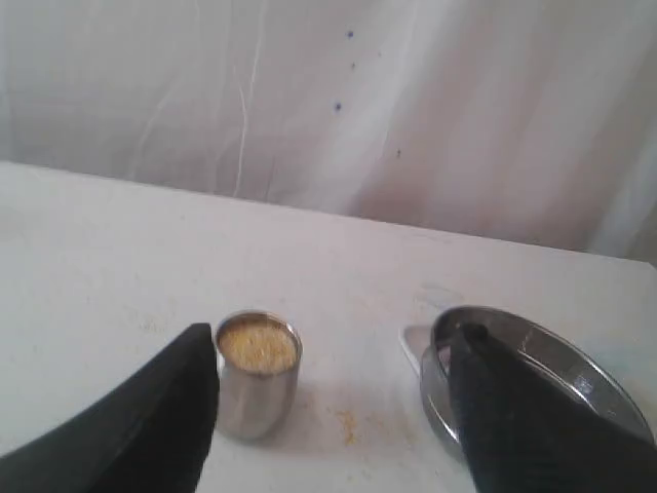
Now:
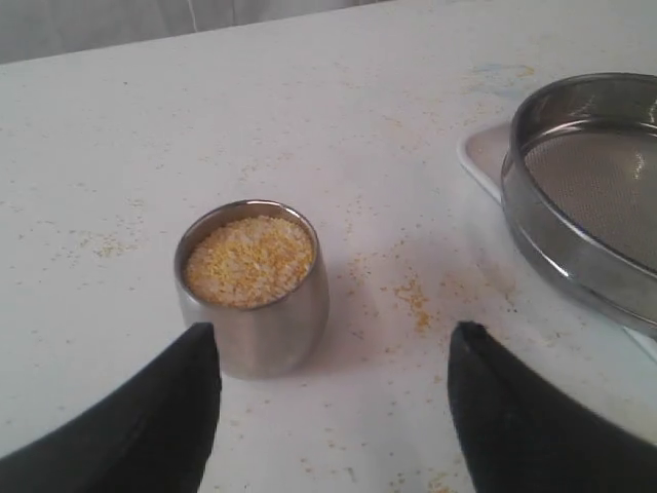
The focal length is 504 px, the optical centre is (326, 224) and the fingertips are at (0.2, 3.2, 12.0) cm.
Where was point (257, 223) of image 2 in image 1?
[266, 329]
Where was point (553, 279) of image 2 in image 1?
[440, 434]
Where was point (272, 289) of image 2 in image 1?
[268, 368]
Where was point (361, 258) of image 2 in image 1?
[317, 384]
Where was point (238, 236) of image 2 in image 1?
[254, 333]
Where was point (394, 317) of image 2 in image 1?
[331, 430]
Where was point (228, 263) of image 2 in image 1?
[246, 346]
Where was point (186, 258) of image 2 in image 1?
[220, 336]
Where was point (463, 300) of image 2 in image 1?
[379, 433]
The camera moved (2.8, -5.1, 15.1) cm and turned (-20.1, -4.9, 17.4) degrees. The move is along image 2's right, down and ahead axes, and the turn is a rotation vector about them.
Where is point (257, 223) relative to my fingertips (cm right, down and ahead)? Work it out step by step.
In image 1: (266, 329)
Lens distortion: small
Corrected for the turn = (266, 329) rotated by (20.1, 4.9, -17.4) degrees = (317, 159)
Parallax in y = 159 - 223 = -64 px
Pixels from centre = 159 - 224 = -65 px
Depth = (focal length × move down - pixels from centre × move ahead) / parallax = (504 × (-5.1) - (-65) × 15.1) / (-64) = (-2570.4 - (-981.5)) / (-64) = -1588.9 / (-64) = 24.8 cm
Right of the camera = (x - centre x) × depth / focal length = (257 - 326) × 24.8 / 504 = -3.4 cm
Down from the camera = (y - centre y) × depth / focal length = (223 - 224) × 24.8 / 504 = 0.0 cm
From the fingertips = (right, down, depth) - fingertips = (-3.4, 0.0, 24.8) - (0.2, 3.2, 12.0) = (-3.6, -3.2, 12.8) cm
Between the fingers? no
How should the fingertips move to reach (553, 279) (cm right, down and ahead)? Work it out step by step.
In image 1: (440, 434)
Lens distortion: small
Corrected for the turn = (440, 434) rotated by (20.1, 4.9, -17.4) degrees = (507, 204)
Parallax in y = 204 - 279 = -75 px
Pixels from centre = 204 - 224 = -20 px
Depth = (focal length × move down - pixels from centre × move ahead) / parallax = (504 × (-5.1) - (-20) × 15.1) / (-75) = (-2570.4 - (-302)) / (-75) = -2268.4 / (-75) = 30.2 cm
Right of the camera = (x - centre x) × depth / focal length = (553 - 326) × 30.2 / 504 = 13.6 cm
Down from the camera = (y - centre y) × depth / focal length = (279 - 224) × 30.2 / 504 = 3.3 cm
From the fingertips = (right, down, depth) - fingertips = (13.6, 3.3, 30.2) - (0.2, 3.2, 12.0) = (13.4, 0.1, 18.2) cm
Between the fingers? no
